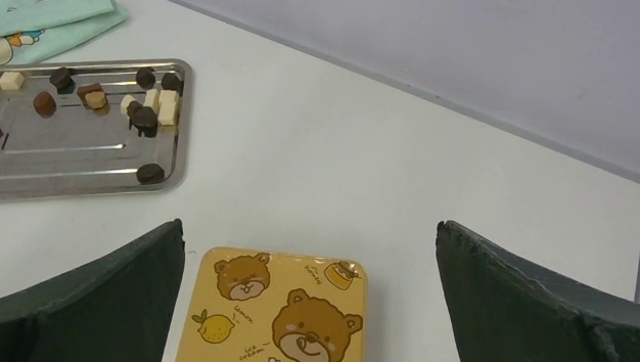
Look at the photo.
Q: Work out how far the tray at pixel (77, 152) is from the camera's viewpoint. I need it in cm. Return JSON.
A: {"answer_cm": 62.2}
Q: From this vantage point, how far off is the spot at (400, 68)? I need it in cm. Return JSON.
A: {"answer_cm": 72.2}
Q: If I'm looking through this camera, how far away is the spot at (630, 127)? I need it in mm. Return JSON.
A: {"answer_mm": 613}
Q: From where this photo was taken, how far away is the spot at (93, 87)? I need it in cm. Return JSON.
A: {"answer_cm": 66.6}
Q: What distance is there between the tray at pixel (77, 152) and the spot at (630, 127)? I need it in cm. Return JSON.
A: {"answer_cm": 77.7}
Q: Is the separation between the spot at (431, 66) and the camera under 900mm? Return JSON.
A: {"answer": true}
